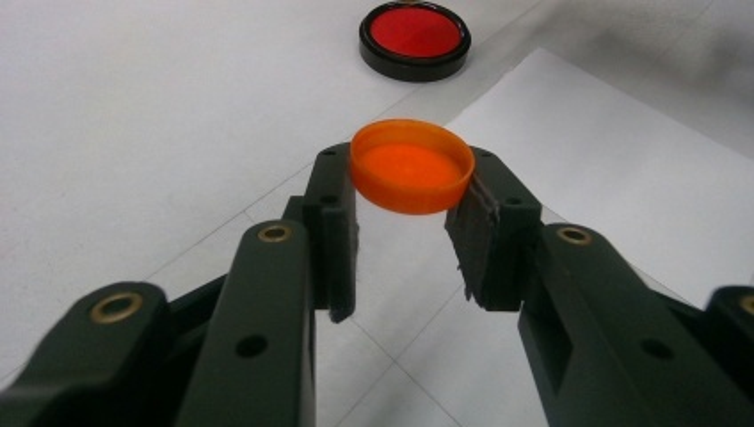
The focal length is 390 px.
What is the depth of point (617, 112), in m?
0.220
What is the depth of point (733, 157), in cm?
20.5
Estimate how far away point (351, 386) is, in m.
0.132
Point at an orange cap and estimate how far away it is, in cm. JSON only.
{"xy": [404, 155], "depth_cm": 10.8}
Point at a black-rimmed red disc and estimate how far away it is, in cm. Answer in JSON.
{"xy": [415, 36], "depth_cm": 23.3}
